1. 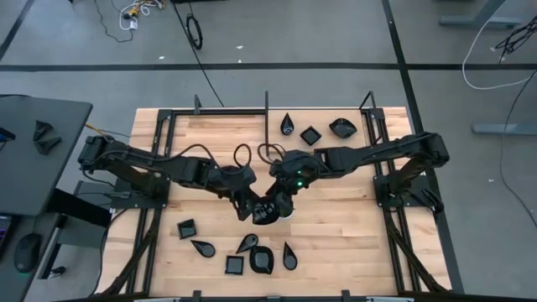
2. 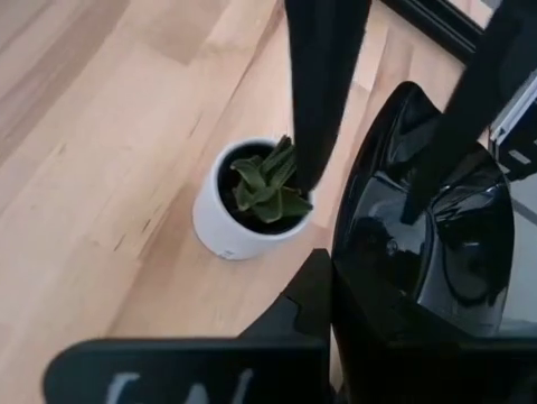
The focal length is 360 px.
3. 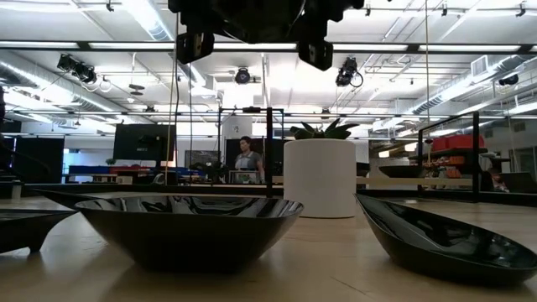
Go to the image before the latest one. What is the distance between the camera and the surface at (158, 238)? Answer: The distance between the lens and the surface at (158, 238) is 0.283 m.
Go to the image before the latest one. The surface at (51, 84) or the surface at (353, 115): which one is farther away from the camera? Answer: Between the surface at (353, 115) and the surface at (51, 84), the one that lies farther from the camera is the surface at (353, 115).
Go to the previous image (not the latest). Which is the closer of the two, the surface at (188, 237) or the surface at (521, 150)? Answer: Comparing the surface at (188, 237) with the surface at (521, 150), the nearer to the camera is the surface at (188, 237).
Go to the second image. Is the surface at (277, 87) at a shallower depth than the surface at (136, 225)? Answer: no
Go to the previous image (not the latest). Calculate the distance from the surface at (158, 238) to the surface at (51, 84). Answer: The real-world distance between the surface at (158, 238) and the surface at (51, 84) is approximately 0.145 m.
